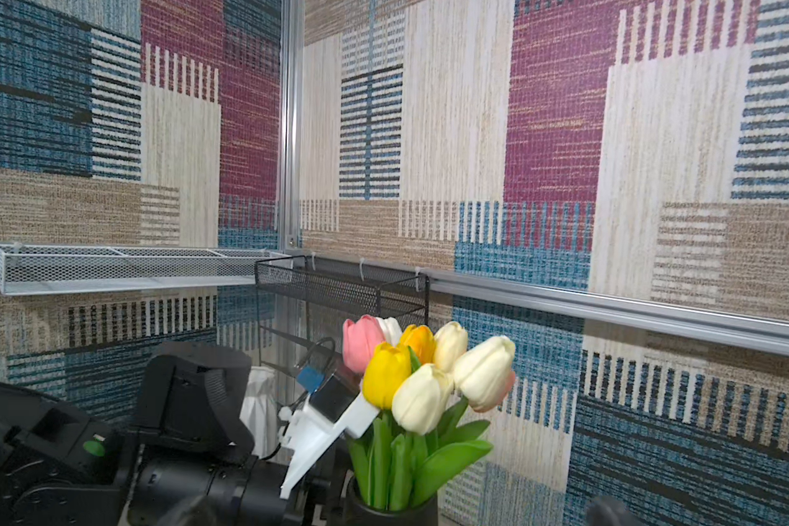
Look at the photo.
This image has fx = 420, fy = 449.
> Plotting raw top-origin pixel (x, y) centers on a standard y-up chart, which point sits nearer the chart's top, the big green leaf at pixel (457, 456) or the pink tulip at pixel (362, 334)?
the big green leaf
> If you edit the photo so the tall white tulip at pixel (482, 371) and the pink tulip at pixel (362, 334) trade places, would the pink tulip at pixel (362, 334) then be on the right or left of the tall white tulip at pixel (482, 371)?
right
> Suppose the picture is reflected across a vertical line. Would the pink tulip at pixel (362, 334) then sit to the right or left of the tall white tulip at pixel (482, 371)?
right
